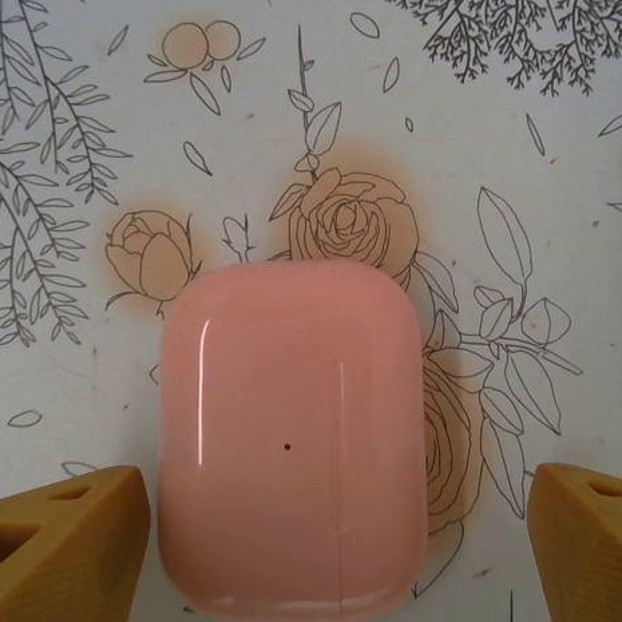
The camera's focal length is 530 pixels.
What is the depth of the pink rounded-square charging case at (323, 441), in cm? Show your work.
Physical size ~ 4.4 cm
Edge pixels: (161, 441), (423, 441)
Apparent size = 423 - 161 = 262 px
Distance from the camera = focal length * physical size / apparent size = 530 * 4.4 / 262 = 8.9 cm
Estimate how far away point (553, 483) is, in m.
0.09
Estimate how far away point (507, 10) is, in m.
0.11
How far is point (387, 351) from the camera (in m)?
0.09
